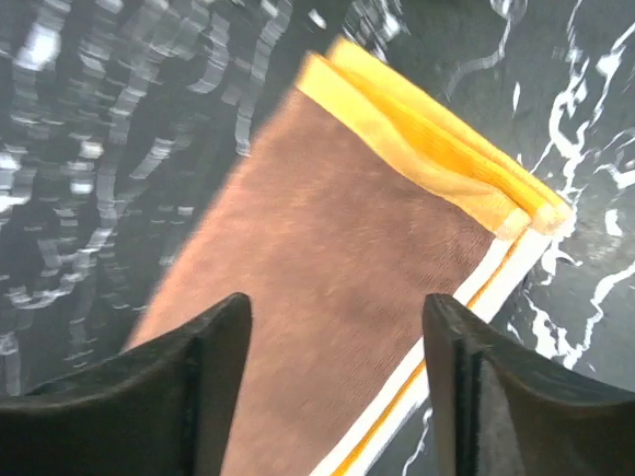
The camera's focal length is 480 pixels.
**Distance of pixel (4, 65) from the lens?**
0.301 m

**Distance of pixel (336, 331) from the lens?**
0.223 m

**Distance of pixel (445, 217) from the lens?**
0.205 m

**Distance of pixel (200, 278) from the lens?**
0.255 m

**Distance of pixel (207, 16) from the lens?**
0.255 m

**Distance of pixel (608, 73) from the lens?**
0.192 m

**Find the real distance, not the image one, between pixel (458, 468) and pixel (207, 16).**
0.244 m

**the depth at pixel (458, 468)?**
0.096 m

